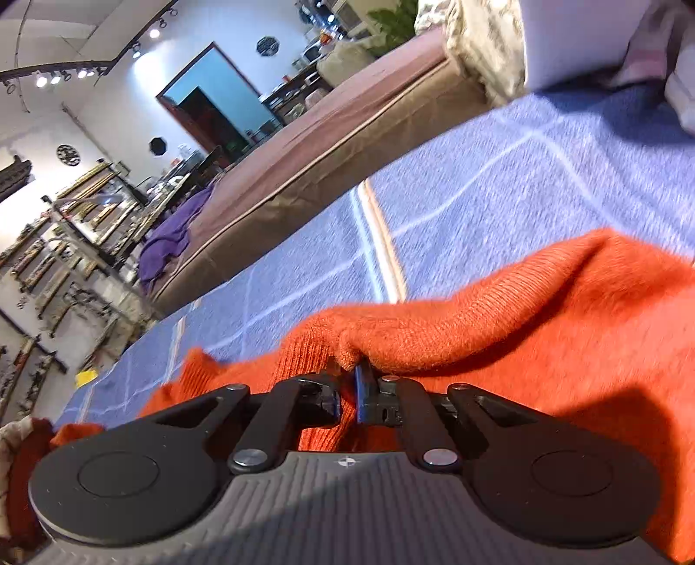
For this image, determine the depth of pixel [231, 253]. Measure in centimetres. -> I'd say 73 cm.
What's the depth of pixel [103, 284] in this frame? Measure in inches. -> 111 in.
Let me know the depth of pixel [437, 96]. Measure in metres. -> Maybe 0.60 m.
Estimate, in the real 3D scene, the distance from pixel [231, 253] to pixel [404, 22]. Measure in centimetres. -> 146 cm
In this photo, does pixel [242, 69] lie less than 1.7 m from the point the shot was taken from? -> no
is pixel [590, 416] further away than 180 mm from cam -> no
